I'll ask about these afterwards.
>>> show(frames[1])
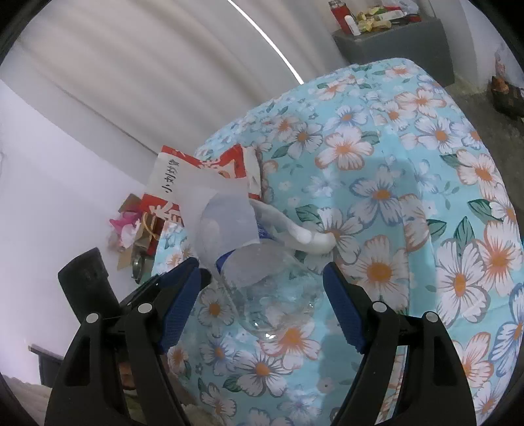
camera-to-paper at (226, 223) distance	18 cm.
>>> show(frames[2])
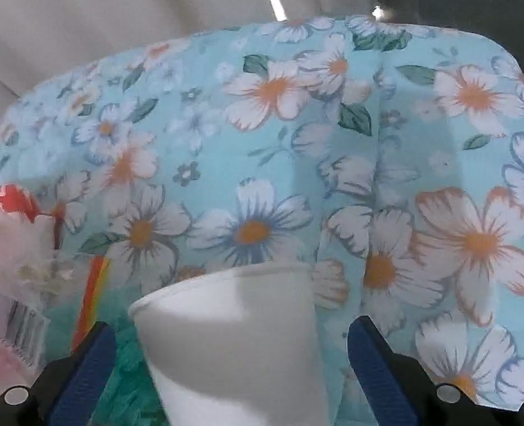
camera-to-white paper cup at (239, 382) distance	9 cm.
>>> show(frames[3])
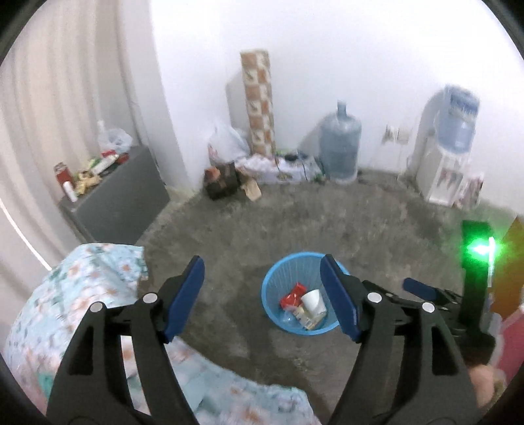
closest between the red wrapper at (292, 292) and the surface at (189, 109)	The red wrapper at (292, 292).
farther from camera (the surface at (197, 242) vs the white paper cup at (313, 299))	The surface at (197, 242).
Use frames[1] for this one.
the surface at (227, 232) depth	17 cm.
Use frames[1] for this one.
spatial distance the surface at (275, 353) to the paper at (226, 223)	14 cm.
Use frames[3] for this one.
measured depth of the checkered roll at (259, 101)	108 cm.
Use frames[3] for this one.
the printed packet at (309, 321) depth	56 cm.
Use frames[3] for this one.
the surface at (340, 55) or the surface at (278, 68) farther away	The surface at (278, 68).
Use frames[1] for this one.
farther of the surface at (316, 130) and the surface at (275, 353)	The surface at (316, 130).
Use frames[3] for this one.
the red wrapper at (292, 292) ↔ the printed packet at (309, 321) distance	13 cm.
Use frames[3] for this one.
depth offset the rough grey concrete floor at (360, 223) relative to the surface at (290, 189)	-25 cm.
